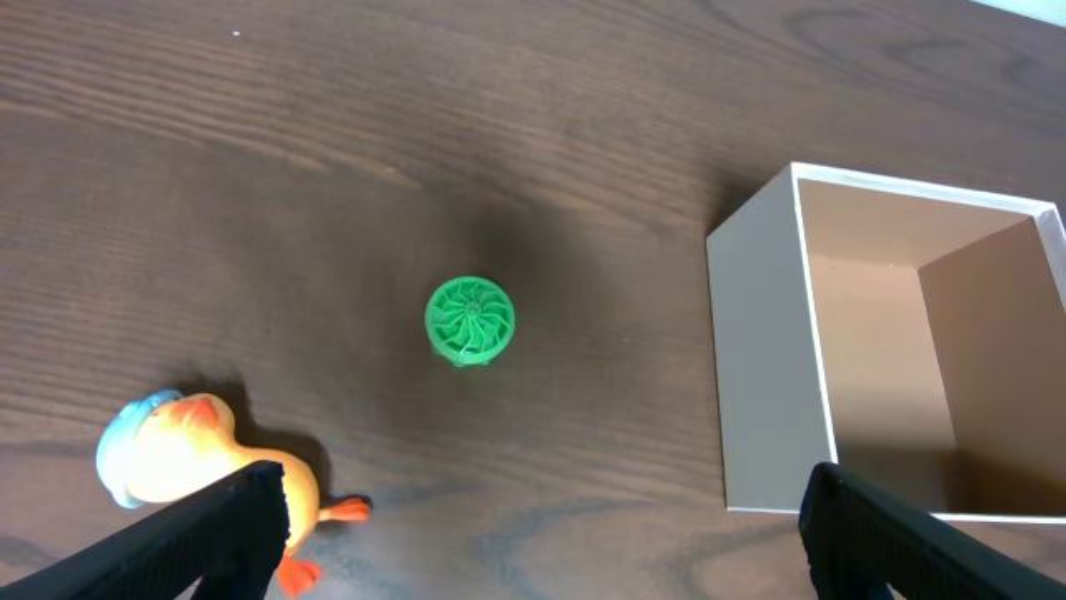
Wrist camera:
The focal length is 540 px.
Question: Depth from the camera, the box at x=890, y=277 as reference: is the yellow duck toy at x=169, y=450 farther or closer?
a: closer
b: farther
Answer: a

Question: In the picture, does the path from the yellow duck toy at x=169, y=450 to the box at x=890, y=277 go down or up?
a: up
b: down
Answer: a

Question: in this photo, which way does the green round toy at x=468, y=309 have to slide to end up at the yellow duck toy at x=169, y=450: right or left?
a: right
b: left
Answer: b

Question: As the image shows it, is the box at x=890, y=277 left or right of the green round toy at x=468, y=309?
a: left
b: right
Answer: b

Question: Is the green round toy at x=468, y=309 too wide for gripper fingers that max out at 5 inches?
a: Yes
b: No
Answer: b

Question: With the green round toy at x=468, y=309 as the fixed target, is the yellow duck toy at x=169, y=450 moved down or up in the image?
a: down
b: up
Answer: b

